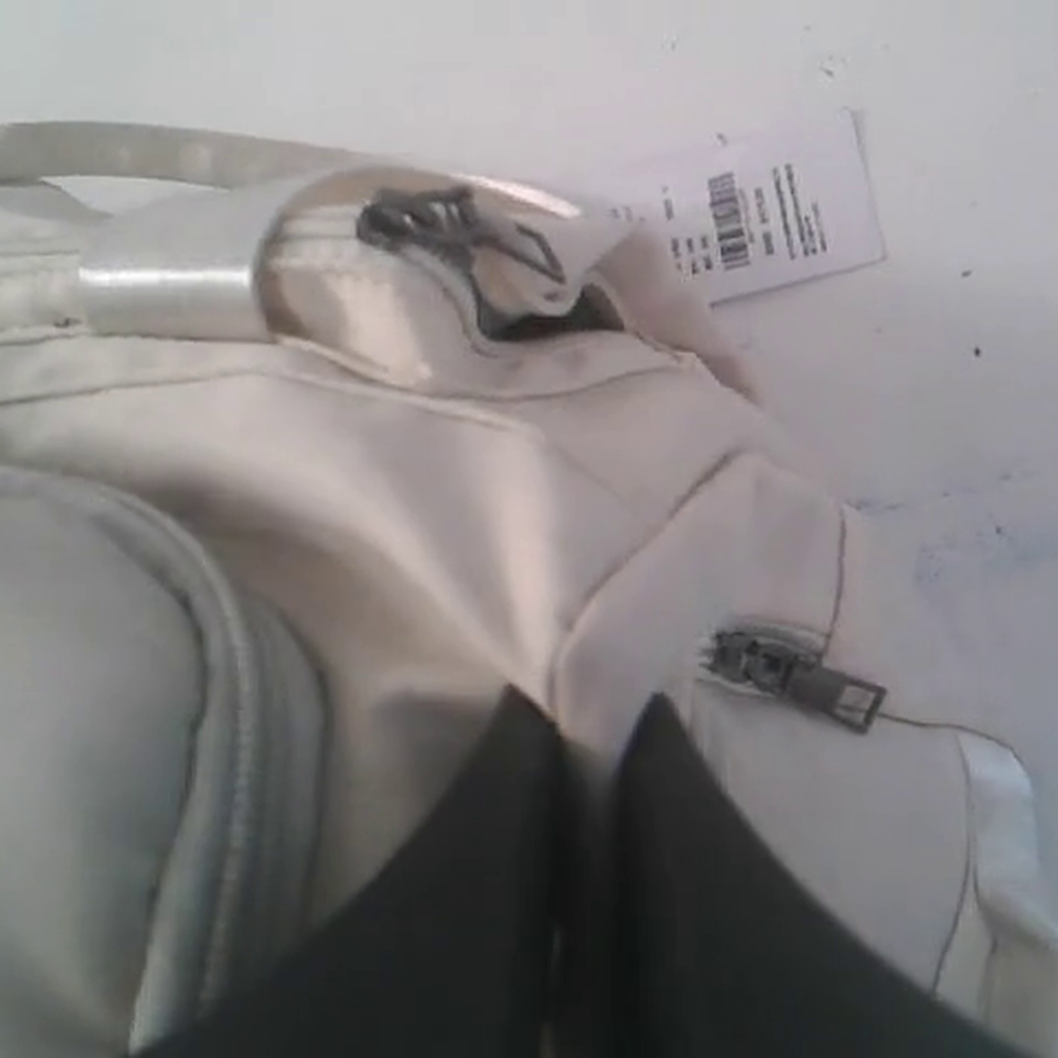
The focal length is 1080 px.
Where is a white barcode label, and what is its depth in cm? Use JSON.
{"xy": [757, 210], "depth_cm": 32.3}
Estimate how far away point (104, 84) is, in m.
0.413
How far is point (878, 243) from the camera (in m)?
0.310
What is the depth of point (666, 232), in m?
0.330
